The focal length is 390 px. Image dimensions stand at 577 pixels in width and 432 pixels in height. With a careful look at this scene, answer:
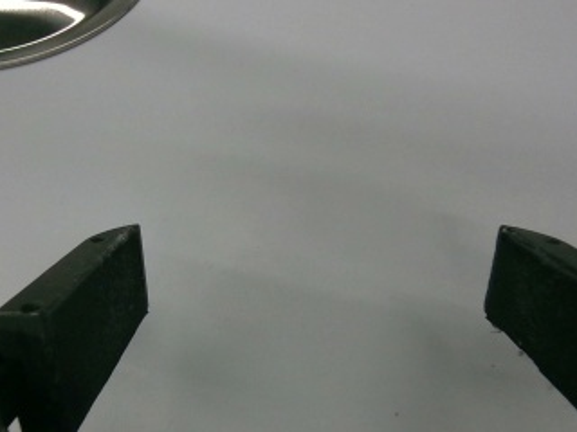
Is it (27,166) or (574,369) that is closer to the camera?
(574,369)

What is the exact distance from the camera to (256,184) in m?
0.140

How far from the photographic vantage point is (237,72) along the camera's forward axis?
0.167m

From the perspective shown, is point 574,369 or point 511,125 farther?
point 511,125

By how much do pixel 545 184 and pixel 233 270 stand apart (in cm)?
11.6

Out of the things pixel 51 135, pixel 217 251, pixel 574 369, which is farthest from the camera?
pixel 51 135

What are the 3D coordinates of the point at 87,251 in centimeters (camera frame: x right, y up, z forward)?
(-3.9, -0.7, 7.4)

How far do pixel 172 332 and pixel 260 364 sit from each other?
2.8 cm

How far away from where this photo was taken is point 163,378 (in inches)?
4.32

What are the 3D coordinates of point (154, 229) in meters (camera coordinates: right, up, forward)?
(-0.045, -0.005, 0.131)

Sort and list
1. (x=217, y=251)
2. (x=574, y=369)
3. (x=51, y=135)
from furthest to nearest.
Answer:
1. (x=51, y=135)
2. (x=217, y=251)
3. (x=574, y=369)

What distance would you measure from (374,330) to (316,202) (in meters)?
0.047

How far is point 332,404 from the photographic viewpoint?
0.354ft

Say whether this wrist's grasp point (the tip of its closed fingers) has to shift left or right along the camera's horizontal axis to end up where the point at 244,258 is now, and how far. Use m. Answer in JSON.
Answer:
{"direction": "left", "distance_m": 0.021}

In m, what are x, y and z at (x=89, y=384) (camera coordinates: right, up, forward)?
(-0.034, -0.029, 0.066)

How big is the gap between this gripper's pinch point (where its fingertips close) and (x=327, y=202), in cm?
2.8

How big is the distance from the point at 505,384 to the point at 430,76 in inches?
4.79

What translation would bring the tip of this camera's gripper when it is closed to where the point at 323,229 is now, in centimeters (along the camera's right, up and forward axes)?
(0.5, 0.2, 2.0)

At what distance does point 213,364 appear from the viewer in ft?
0.366

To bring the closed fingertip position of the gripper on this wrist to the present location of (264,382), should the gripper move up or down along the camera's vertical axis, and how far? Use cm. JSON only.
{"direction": "down", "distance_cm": 4.0}

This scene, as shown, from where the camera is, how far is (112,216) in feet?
0.437

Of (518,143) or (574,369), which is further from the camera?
(518,143)

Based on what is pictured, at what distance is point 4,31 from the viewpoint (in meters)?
0.171

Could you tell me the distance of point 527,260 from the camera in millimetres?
79

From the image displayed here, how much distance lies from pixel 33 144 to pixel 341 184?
0.118 meters

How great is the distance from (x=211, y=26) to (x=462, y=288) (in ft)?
0.506

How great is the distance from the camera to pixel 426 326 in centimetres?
11.8
